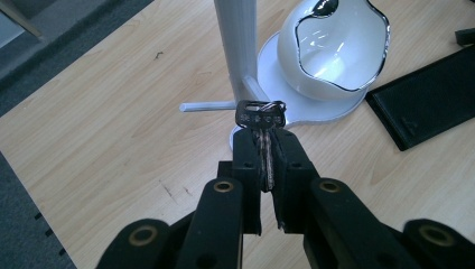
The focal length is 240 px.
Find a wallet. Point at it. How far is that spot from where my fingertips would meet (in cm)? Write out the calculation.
Where the fingertips would meet: at (258, 150), depth ≈ 11.4 cm
Wallet: at (422, 103), depth ≈ 33.3 cm
Ahead = object depth − fingertip depth = 33.3 − 11.4 = 21.9 cm
Right of the fingertips ≈ 24.6 cm
Down from the fingertips ≈ -5.0 cm
Distance = √(ahead² + right² + down²) = √(21.9² + 24.6² + (-5.0)²) = 33.3 cm
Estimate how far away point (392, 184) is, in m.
0.32
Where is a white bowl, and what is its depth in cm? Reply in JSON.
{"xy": [332, 46], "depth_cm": 36.0}
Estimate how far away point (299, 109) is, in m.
0.34
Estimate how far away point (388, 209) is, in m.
0.31
